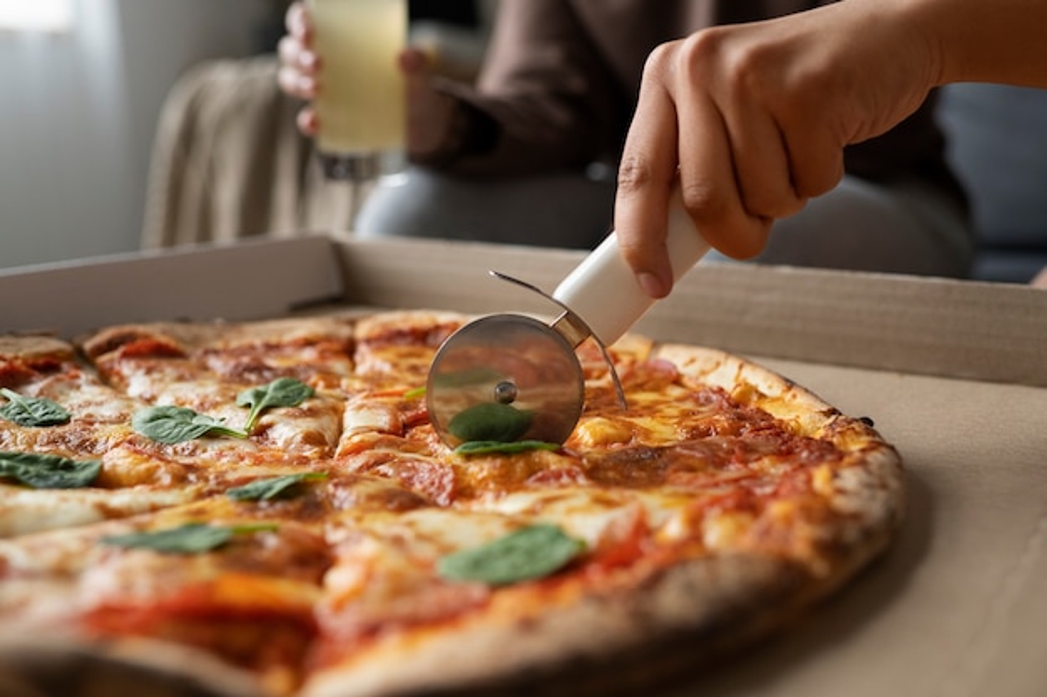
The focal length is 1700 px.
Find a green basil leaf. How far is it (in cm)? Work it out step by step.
Position in the image: (184, 537)
Opposite edges: (104, 544), (276, 529)
Size in the image = √((276 − 104)² + (544 − 529)²) = 173 px
True size ≈ 6.0 cm
Depth = focal length × true size / size in the image = 1700 × 6.0 / 173 = 59.0 cm
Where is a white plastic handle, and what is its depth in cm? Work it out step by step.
Position in the image: (619, 283)
Opposite edges: (576, 313), (696, 231)
Size in the image = √((696 − 576)² + (313 − 231)²) = 145 px
True size ≈ 6.1 cm
Depth = focal length × true size / size in the image = 1700 × 6.1 / 145 = 71.5 cm
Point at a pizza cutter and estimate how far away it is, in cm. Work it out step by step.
Position in the image: (541, 353)
Opposite edges: (440, 433), (694, 233)
Size in the image = √((694 − 440)² + (433 − 233)²) = 323 px
True size ≈ 13.5 cm
Depth = focal length × true size / size in the image = 1700 × 13.5 / 323 = 71.1 cm
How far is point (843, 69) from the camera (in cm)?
68.6
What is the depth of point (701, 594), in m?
0.555
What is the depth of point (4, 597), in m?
0.555
